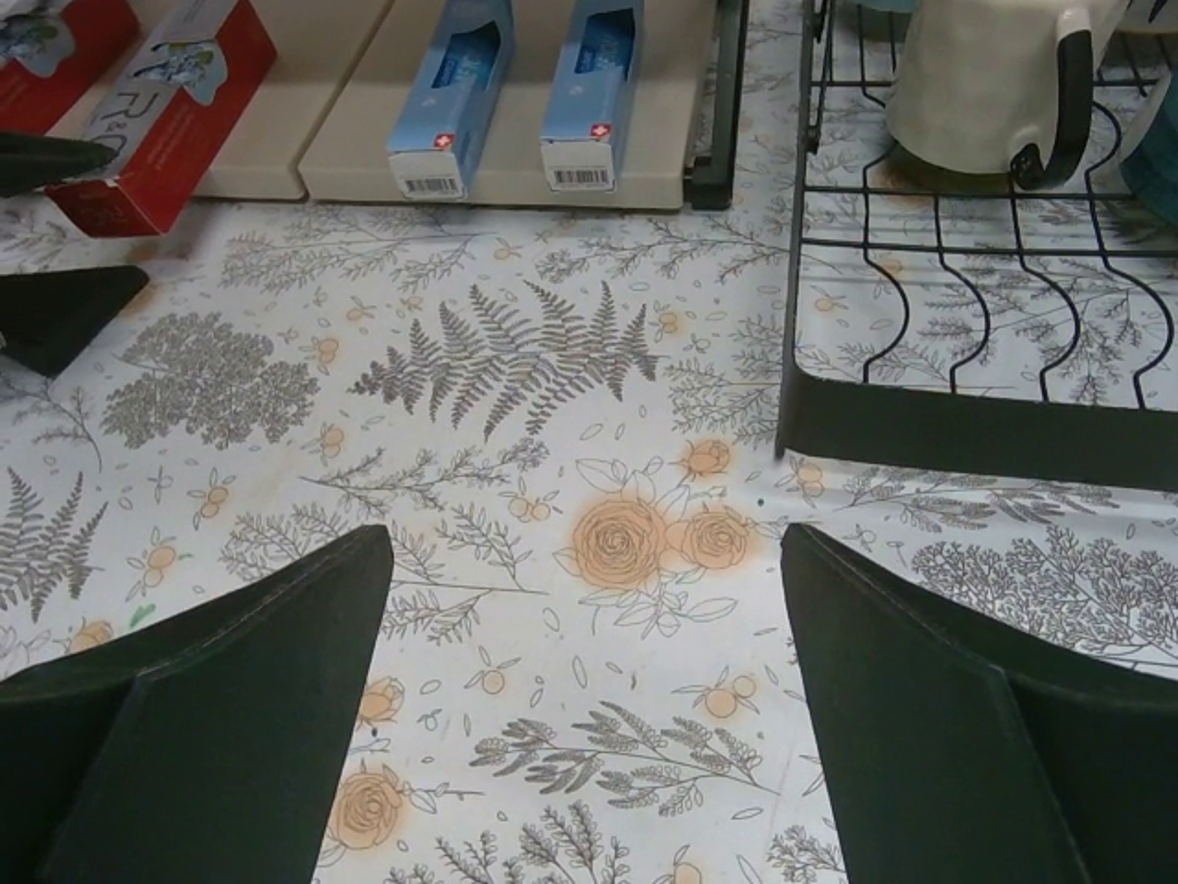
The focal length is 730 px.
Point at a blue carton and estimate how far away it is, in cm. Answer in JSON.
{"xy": [438, 133], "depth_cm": 36.8}
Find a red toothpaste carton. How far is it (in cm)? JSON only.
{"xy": [190, 81], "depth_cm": 42.1}
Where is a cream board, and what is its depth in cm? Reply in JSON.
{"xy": [345, 164], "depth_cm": 42.1}
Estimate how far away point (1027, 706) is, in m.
0.065
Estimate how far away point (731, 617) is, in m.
0.289
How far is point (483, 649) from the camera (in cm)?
29.4
